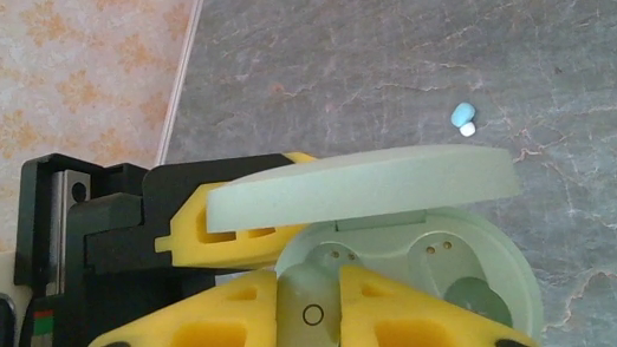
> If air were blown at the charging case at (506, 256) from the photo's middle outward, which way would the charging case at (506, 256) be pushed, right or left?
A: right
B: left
A: right
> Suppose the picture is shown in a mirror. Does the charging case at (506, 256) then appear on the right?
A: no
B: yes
A: no
